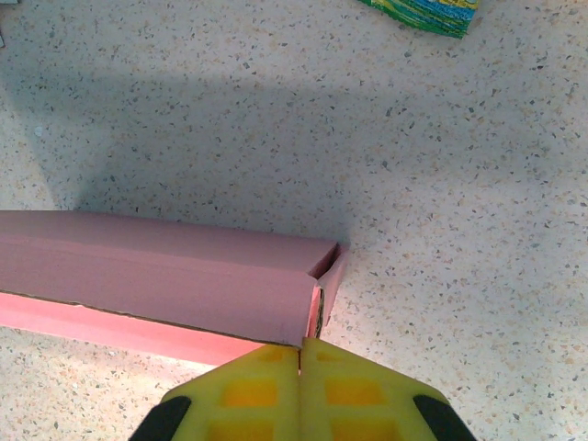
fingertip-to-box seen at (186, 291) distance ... 38 millimeters
